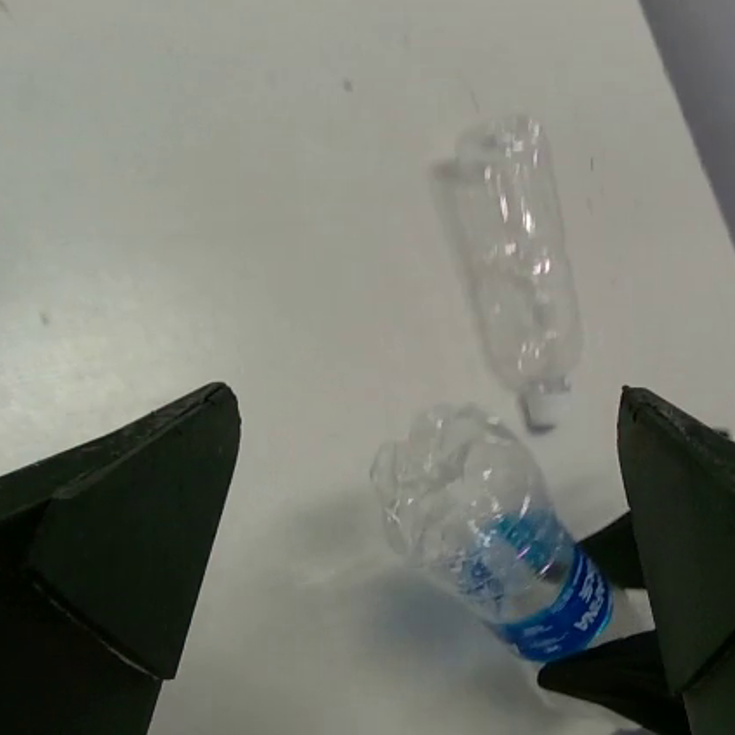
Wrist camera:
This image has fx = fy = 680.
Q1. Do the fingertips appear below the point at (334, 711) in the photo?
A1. No.

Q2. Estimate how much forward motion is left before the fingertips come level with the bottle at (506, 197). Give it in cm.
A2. 29.3 cm.

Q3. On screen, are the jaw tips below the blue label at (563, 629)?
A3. No.

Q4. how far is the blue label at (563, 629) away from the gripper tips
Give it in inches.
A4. 7.5 in.

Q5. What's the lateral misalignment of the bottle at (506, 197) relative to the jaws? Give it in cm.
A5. Right: 4.4 cm.

